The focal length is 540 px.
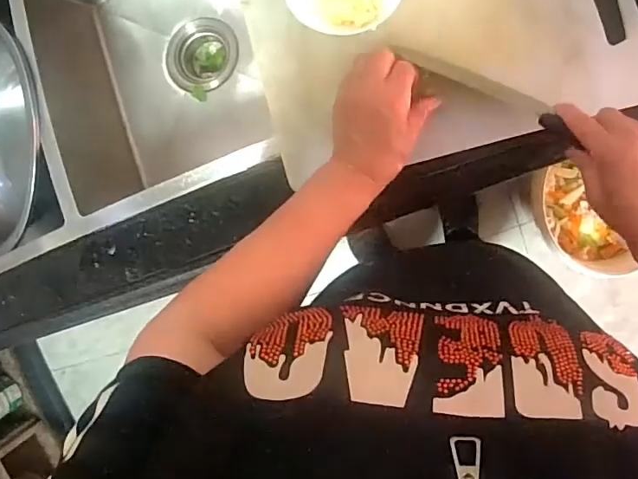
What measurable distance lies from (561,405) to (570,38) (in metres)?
0.385

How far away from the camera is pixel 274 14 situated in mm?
509

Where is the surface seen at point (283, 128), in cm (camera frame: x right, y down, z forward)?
(-3.5, -11.0, 52.6)

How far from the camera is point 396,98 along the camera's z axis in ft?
1.458

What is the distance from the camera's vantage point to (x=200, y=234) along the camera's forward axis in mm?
574

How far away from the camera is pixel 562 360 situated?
0.250 m

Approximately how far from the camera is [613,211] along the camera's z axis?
37.2 cm

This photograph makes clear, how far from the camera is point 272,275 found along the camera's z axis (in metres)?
0.396

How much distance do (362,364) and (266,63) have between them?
36.4 cm

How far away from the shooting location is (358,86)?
45.1cm

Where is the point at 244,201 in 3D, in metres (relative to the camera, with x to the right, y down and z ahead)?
(-0.079, -0.040, 0.563)

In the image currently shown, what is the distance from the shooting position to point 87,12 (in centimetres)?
73.6

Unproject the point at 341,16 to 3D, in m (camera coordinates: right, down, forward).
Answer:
(0.020, -0.207, 0.467)

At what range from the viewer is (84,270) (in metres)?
0.611
